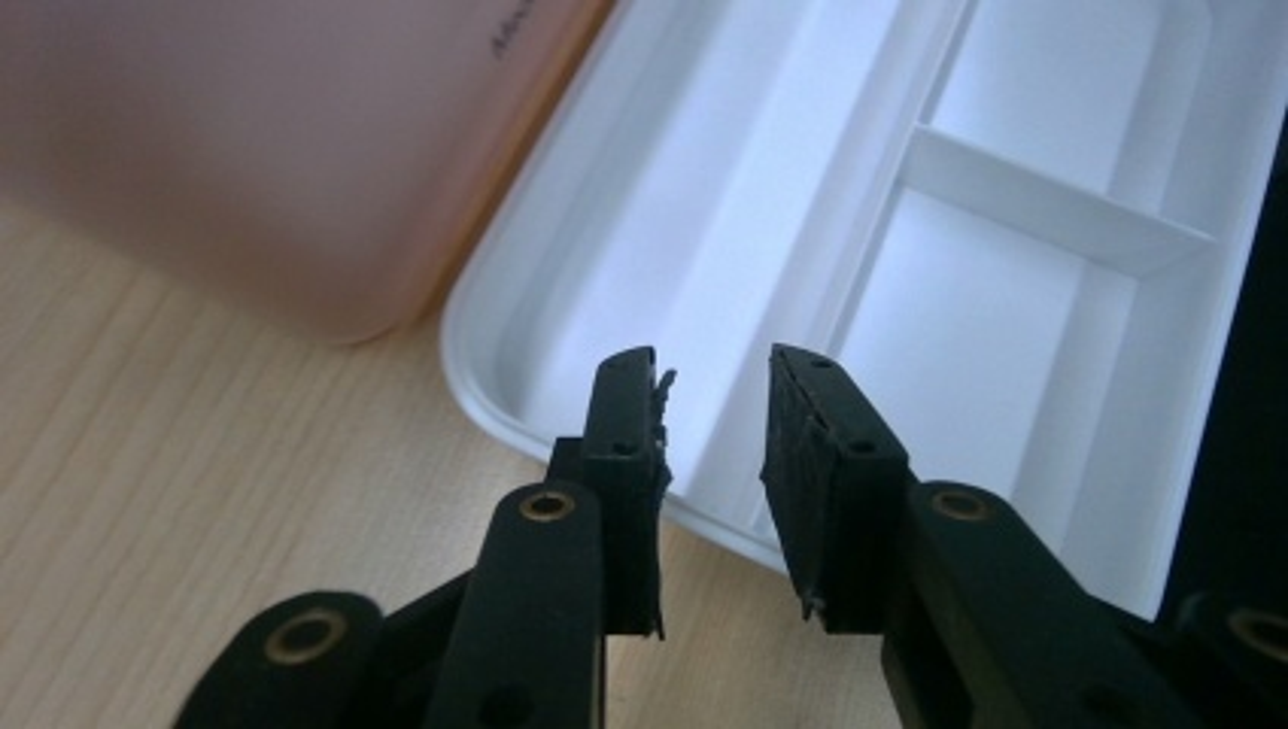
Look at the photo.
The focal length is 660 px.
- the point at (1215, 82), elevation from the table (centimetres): 0
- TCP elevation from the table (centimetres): 5
